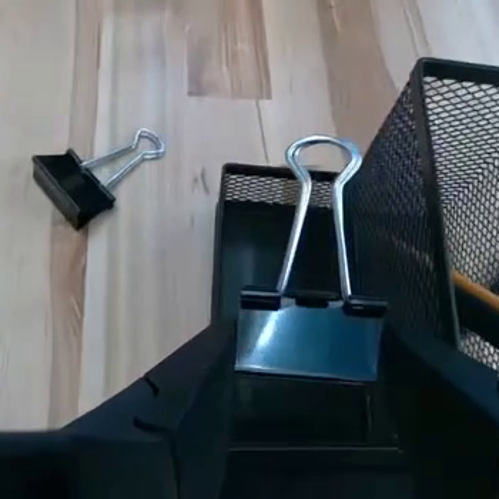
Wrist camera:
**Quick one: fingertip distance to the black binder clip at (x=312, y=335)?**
0.9 cm

